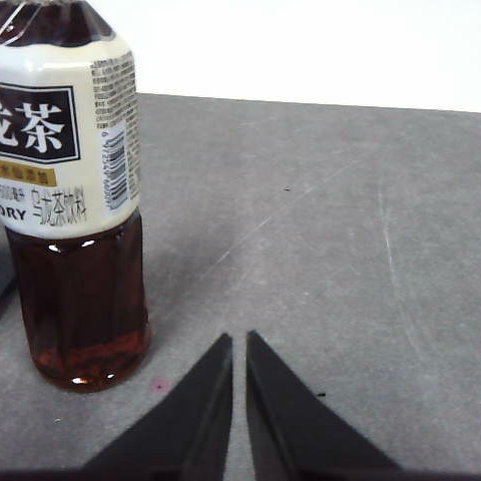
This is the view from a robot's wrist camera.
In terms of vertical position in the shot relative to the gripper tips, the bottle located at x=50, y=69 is further up.
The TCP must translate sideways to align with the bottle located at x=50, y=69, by 62 millimetres left.
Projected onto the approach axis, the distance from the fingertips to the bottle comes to 55 millimetres.
